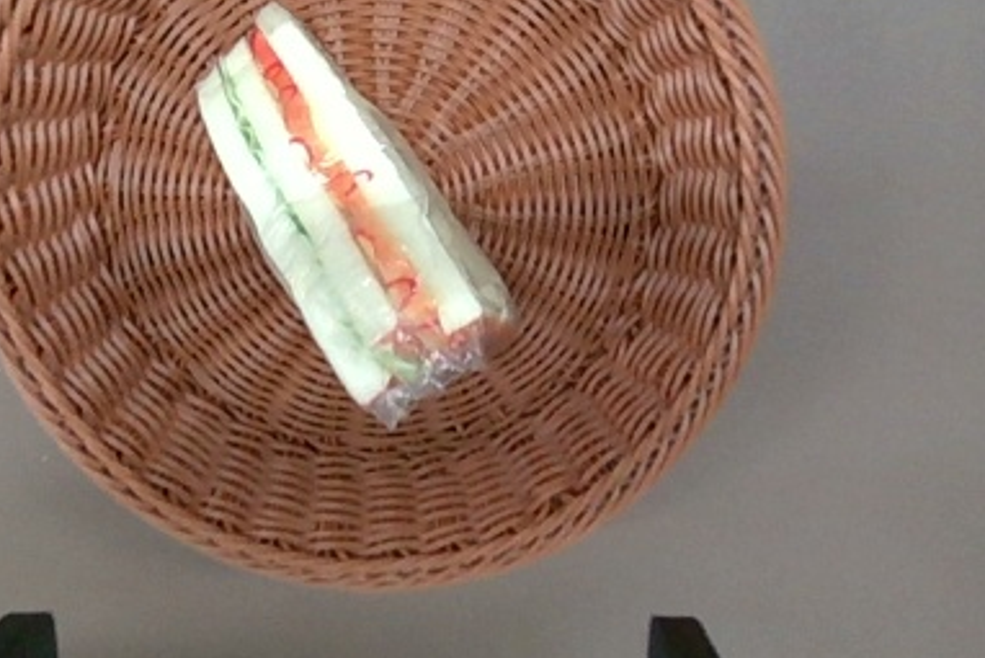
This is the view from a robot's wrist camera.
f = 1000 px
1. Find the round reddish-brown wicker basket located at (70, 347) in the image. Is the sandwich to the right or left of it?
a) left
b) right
b
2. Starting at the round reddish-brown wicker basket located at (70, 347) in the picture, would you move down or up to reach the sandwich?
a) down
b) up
b
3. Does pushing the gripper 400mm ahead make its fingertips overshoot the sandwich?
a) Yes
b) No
a
